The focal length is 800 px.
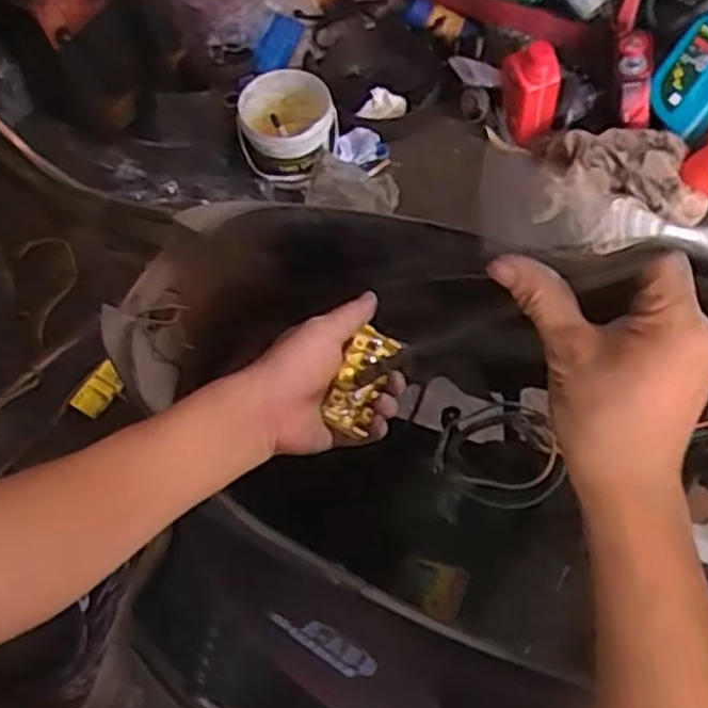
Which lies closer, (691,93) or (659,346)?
(659,346)

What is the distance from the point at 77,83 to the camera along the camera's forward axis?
1.515 meters

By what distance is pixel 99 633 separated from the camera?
2.340ft

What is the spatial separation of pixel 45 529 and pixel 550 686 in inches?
11.72

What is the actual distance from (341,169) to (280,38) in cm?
36.3

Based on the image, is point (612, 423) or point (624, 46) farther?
point (624, 46)

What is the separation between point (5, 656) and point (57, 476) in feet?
0.784

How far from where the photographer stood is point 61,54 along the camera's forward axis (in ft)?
4.813

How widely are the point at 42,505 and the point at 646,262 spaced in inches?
14.04

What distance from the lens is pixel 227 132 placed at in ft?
5.080

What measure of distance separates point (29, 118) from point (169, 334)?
3.883 ft

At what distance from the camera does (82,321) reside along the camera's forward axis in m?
1.009

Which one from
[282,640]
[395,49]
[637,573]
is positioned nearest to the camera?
[637,573]

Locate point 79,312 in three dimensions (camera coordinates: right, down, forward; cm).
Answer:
(-34.8, -5.2, 102.0)

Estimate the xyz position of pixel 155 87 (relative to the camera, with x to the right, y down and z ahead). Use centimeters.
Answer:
(-36.6, -48.9, 149.4)

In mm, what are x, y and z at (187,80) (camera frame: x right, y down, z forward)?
(-313, -513, 1522)

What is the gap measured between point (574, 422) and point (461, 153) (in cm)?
123.4

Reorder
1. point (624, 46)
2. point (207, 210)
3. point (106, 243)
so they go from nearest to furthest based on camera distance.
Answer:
1. point (207, 210)
2. point (106, 243)
3. point (624, 46)

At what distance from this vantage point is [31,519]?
1.516 ft

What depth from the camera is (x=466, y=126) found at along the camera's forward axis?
1.533 meters

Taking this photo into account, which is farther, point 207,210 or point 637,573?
point 207,210

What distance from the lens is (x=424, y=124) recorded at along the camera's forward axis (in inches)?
59.97

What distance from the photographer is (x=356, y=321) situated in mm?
570
